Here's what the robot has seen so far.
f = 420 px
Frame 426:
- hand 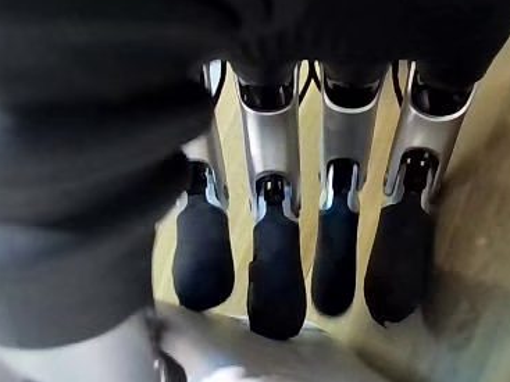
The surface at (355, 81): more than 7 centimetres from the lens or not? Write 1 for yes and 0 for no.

1

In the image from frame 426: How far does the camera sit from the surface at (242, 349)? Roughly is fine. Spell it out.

ten centimetres

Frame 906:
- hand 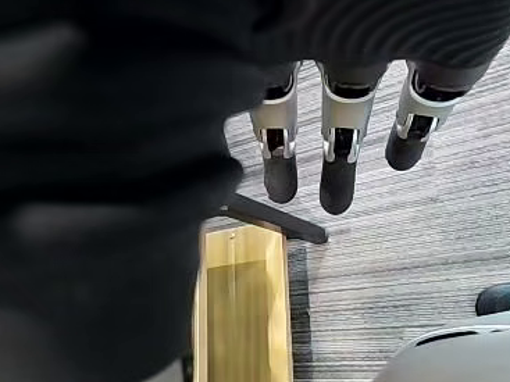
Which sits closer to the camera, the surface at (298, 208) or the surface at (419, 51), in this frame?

the surface at (419, 51)

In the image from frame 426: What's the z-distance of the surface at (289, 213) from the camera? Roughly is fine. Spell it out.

twelve centimetres

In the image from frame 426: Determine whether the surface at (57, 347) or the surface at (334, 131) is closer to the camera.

the surface at (57, 347)

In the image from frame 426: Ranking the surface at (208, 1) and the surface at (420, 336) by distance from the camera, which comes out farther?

the surface at (420, 336)

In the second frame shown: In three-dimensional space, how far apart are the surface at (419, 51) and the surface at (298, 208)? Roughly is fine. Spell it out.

sixty-one centimetres

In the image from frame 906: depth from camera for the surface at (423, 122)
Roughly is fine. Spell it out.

fourteen centimetres

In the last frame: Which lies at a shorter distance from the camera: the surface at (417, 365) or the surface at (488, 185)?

the surface at (417, 365)

